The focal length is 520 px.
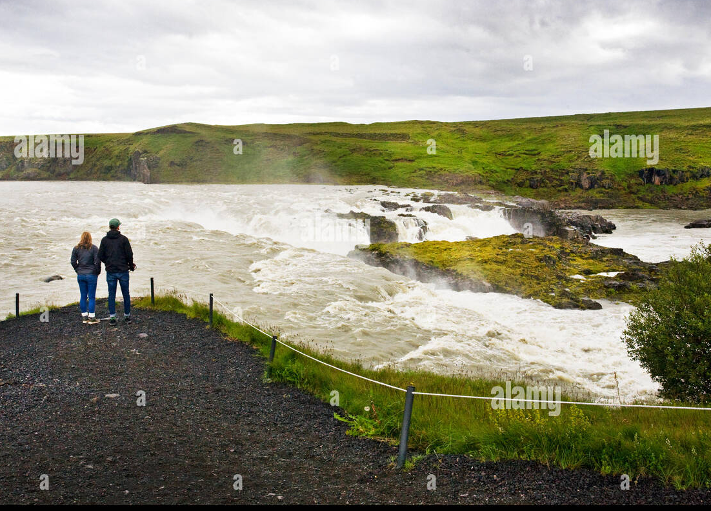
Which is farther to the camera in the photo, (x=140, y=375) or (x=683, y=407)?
(x=140, y=375)

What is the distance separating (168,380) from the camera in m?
11.6

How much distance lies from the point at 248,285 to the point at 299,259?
8.66 meters

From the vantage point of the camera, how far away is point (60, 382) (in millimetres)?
11302

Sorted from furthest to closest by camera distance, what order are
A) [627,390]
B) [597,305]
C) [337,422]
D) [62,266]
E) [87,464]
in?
[62,266], [597,305], [627,390], [337,422], [87,464]

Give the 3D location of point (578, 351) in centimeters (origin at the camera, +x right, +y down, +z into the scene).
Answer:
(850, 367, 2031)

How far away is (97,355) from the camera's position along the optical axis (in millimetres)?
13208

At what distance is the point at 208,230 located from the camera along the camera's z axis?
51.1 metres

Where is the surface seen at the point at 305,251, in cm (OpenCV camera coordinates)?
(-391, -27, 4057)

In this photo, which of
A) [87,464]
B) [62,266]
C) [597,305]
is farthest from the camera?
[62,266]

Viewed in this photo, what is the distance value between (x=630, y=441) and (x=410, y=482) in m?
3.12

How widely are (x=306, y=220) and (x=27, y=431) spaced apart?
4159cm

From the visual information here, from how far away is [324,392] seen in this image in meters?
10.8

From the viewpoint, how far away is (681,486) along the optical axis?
258 inches

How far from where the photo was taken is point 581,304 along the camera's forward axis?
87.2 ft

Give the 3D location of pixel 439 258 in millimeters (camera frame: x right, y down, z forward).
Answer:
(5230, 188, 33135)

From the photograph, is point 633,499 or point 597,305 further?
point 597,305

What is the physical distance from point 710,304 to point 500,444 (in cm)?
708

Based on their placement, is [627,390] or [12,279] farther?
[12,279]

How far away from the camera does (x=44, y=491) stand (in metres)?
6.72

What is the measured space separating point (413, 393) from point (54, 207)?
71.5 meters

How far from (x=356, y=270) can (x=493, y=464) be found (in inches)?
1015

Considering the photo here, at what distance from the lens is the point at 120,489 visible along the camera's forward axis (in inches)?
268
